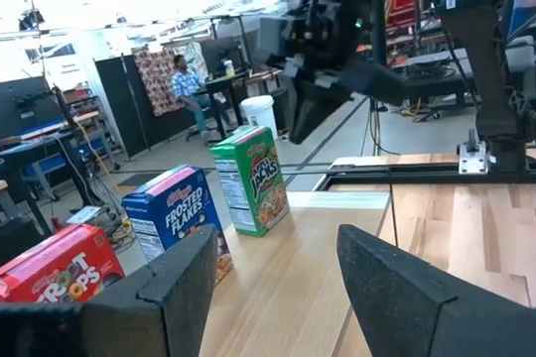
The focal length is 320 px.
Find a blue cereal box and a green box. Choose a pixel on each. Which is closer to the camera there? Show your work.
Blue cereal box: at (170, 207), depth ≈ 28.7 cm
Green box: at (244, 154), depth ≈ 37.4 cm
Comparison: 28.7 < 37.4
Closer to the camera: blue cereal box
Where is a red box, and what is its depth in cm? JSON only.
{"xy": [68, 267], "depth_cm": 21.9}
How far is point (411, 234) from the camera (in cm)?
56.3
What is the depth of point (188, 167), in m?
0.321
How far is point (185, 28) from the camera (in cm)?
542.7
